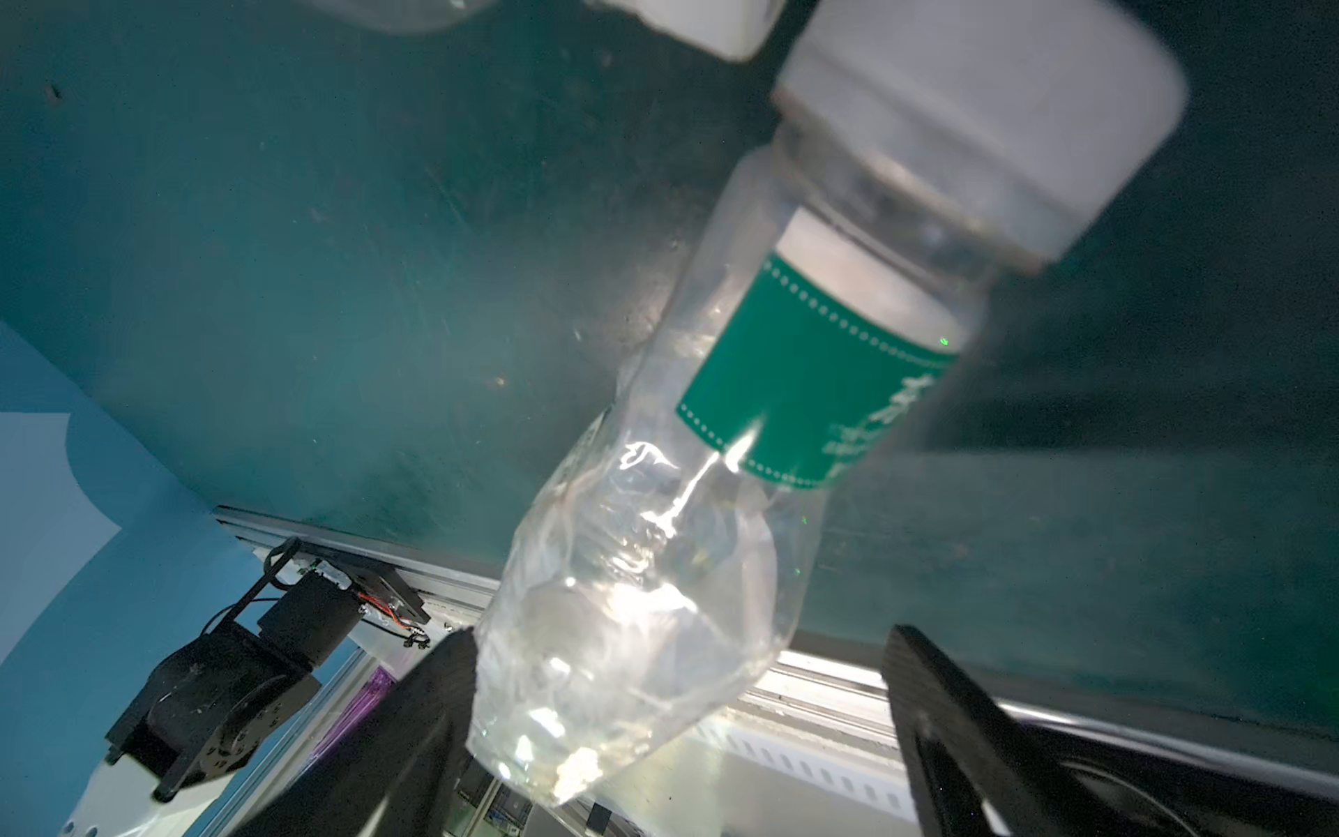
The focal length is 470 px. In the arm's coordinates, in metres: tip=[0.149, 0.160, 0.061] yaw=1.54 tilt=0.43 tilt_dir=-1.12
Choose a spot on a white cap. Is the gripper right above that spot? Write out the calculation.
White cap: at (1006, 106)
Going straight down, the gripper lands at: (670, 669)
Gap right in the image: about 0.027 m
Gap up in the image: about 0.091 m
Image right, in the arm's axes = (cos(yaw), sin(yaw)) = (cos(1.54), sin(1.54)) = (0.031, 1.000)
Image up, in the arm's axes = (-sin(yaw), cos(yaw)) = (-1.000, 0.031)
Move = gap right * image right + gap up * image up = 0.027 * (0.031, 1.000) + 0.091 * (-1.000, 0.031) = (-0.090, 0.030) m
Target = tip + move = (0.149, 0.160) + (-0.090, 0.030) = (0.059, 0.190) m
Distance to move = sqrt((-0.090)^2 + 0.030^2) = 0.095 m
Lined up (within 0.02 m)? 0.095 >= 0.02, so no
